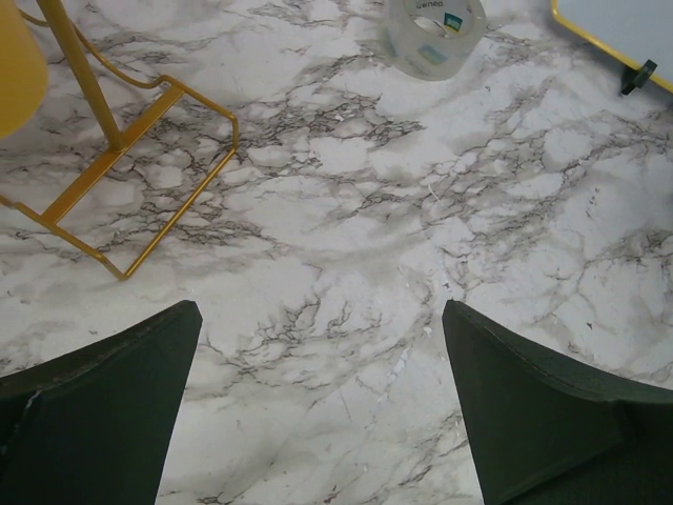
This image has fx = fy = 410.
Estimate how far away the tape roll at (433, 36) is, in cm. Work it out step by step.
Actual span ~ 9.6 cm
Edge pixels: (388, 39), (478, 39)
Span in the image = 478 - 388 = 90 px
Distance from the camera = focal length * actual span / span in the image = 410 * 9.6 / 90 = 43.7 cm
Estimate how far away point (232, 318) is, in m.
0.33
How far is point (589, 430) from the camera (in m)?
0.06
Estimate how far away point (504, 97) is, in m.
0.47
